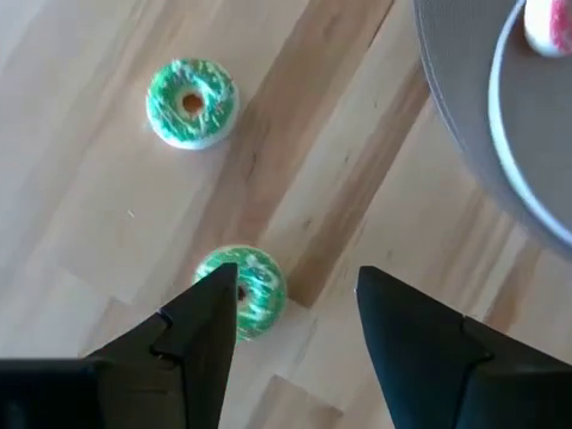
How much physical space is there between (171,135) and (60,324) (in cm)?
13.1

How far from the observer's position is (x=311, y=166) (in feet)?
0.766

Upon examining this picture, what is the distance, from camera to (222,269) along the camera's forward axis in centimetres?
9.9

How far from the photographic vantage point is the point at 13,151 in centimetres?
22.6

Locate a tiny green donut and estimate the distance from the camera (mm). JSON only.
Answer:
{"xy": [250, 288], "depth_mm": 208}

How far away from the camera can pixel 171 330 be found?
6.7 cm

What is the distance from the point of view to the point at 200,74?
0.208m

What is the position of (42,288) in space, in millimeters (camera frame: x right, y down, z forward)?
(-146, 45, 223)

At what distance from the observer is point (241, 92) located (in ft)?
0.762

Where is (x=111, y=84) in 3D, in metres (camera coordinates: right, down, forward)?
(-0.106, -0.079, 0.230)

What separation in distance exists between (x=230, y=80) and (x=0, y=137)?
5.74 inches

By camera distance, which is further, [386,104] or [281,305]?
[386,104]

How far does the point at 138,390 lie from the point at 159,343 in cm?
2.2

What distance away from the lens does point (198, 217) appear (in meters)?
0.230

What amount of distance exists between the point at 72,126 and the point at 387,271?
0.690 ft

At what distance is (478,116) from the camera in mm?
235
